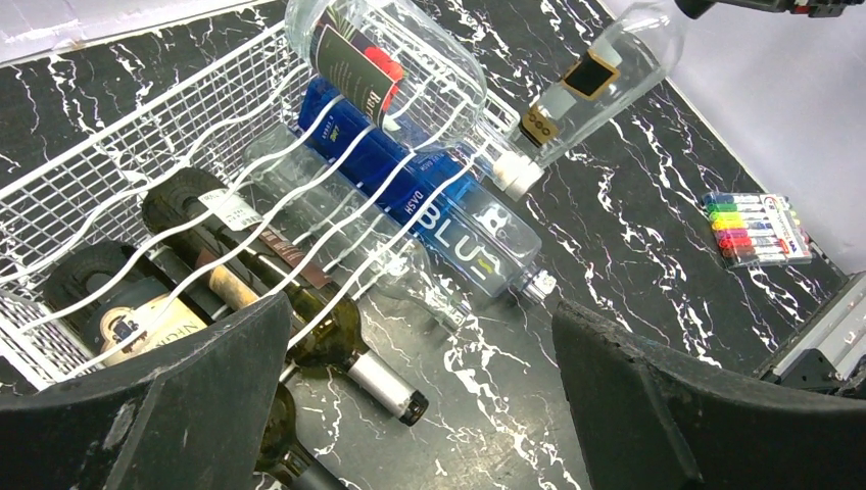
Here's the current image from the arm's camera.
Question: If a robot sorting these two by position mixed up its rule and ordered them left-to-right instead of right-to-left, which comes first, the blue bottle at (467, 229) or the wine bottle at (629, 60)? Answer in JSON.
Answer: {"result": "the blue bottle"}

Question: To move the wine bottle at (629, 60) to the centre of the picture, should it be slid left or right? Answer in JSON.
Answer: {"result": "left"}

